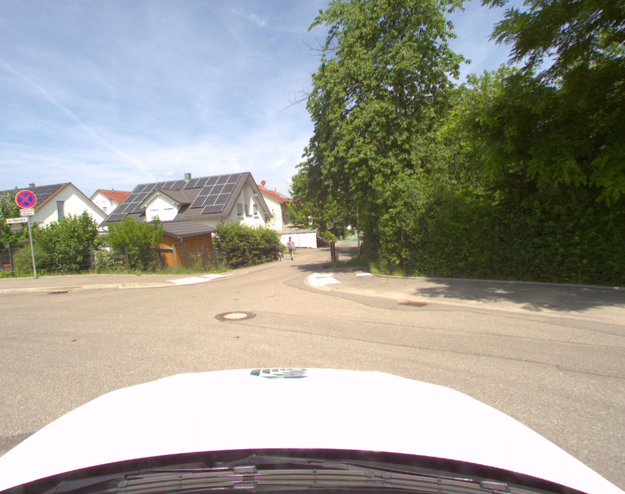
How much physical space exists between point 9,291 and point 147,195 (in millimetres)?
24510

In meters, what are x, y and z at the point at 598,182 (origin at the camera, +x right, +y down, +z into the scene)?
(5.33, -1.22, 7.24)

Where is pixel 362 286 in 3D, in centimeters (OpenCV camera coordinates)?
(128, 104, 966)

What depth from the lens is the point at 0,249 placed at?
41.7 ft

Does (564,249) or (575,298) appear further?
(564,249)

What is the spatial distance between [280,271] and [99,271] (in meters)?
7.67

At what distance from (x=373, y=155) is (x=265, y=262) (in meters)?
14.1

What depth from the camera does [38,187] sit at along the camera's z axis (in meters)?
34.9

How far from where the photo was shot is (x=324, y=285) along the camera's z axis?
10381 mm

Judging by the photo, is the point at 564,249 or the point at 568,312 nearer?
the point at 568,312

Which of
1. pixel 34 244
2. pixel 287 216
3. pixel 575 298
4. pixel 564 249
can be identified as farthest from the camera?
pixel 287 216

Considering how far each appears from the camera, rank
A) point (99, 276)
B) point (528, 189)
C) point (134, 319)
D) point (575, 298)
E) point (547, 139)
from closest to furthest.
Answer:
point (134, 319)
point (575, 298)
point (547, 139)
point (528, 189)
point (99, 276)

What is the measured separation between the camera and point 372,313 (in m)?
6.73

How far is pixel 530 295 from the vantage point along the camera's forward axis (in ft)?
25.0

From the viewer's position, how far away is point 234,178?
31410 mm

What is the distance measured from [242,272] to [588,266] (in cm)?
1212

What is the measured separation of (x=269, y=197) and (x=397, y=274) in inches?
1642

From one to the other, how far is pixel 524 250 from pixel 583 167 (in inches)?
80.5

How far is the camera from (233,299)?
8.33 metres

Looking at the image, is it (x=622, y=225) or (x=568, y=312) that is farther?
(x=622, y=225)

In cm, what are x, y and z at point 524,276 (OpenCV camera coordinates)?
(496, 67, 900)

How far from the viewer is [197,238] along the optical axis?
16545 millimetres

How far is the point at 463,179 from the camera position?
11939mm
